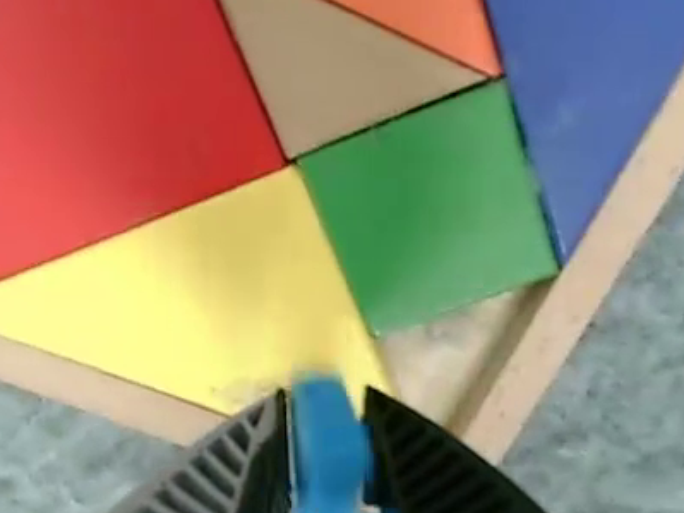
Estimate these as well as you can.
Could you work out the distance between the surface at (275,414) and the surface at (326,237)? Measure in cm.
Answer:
Roughly 3.2 centimeters.
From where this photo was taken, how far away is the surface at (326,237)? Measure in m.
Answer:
I'd say 0.132 meters.
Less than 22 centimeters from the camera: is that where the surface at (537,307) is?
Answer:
yes
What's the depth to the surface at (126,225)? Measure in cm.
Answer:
Roughly 13.1 centimeters.
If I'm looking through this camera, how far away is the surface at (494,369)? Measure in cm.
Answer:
14.4 centimeters from the camera.
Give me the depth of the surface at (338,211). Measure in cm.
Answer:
13.1 centimeters, roughly.
